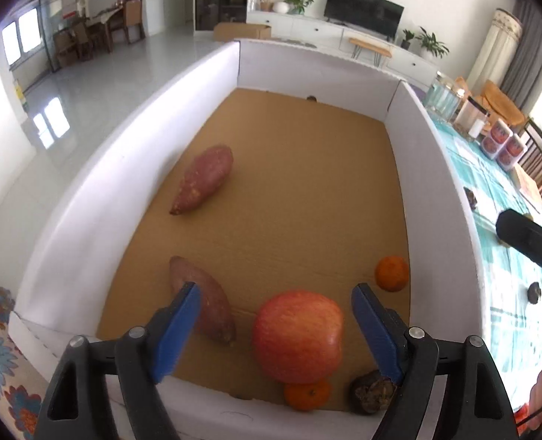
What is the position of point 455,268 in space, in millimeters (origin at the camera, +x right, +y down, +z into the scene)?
(142, 37, 132)

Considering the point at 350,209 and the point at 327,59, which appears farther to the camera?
the point at 327,59

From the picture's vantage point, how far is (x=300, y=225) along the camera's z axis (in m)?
0.227

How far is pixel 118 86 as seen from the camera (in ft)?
4.958

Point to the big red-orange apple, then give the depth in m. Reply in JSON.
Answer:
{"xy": [298, 337], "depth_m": 0.119}

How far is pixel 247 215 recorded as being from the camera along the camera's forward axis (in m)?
0.227

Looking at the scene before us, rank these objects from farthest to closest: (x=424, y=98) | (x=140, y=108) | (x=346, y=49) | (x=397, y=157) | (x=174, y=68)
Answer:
(x=346, y=49) → (x=174, y=68) → (x=424, y=98) → (x=397, y=157) → (x=140, y=108)

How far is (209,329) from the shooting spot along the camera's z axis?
14.5cm

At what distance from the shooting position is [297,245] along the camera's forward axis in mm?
215

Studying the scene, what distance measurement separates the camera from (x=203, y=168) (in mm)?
222

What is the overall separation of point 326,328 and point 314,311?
0.013 meters

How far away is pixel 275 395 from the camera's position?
14.1 cm

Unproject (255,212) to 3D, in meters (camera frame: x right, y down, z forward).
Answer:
(-0.016, -0.007, 0.230)

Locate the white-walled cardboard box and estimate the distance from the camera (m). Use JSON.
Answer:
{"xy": [432, 186], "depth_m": 0.189}

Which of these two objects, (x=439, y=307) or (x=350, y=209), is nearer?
(x=439, y=307)

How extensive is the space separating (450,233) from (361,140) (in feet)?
0.713

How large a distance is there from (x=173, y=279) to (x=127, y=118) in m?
0.148

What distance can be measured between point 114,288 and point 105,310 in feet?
0.077

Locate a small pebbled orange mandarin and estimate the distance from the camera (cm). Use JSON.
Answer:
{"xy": [308, 394], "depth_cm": 12.1}

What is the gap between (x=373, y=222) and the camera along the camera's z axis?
239mm
